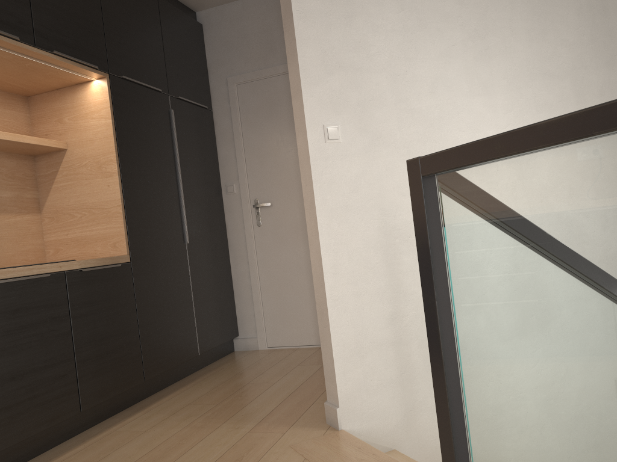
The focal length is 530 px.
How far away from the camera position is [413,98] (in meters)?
2.54

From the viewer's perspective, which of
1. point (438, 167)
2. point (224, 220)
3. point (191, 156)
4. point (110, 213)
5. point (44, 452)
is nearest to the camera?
point (438, 167)

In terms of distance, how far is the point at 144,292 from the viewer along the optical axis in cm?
315

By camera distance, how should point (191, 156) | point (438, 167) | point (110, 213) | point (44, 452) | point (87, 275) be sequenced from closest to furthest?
point (438, 167) < point (44, 452) < point (87, 275) < point (110, 213) < point (191, 156)

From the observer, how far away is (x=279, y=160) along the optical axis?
13.2 ft

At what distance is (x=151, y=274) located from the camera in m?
3.23

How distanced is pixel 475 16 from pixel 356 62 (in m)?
0.80

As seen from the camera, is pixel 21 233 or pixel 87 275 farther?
pixel 21 233

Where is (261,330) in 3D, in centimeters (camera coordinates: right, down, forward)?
(-37, 77, 413)

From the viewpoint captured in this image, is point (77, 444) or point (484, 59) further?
point (484, 59)

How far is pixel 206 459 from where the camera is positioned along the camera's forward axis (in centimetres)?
213

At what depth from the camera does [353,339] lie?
7.61 ft

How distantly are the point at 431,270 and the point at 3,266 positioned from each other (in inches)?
102

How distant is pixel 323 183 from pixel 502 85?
121 cm

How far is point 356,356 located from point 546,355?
1326mm

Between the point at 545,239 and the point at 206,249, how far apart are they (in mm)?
3092

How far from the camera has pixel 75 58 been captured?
2810 mm

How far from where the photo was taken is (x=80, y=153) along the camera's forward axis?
3.13 metres

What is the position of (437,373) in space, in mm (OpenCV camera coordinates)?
(322, 357, 1338)

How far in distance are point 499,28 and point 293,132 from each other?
65.6 inches

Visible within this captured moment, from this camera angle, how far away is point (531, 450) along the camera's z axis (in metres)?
1.12

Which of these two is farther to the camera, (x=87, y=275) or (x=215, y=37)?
(x=215, y=37)

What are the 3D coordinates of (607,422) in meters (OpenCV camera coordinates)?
(0.53, 0.34, 0.95)
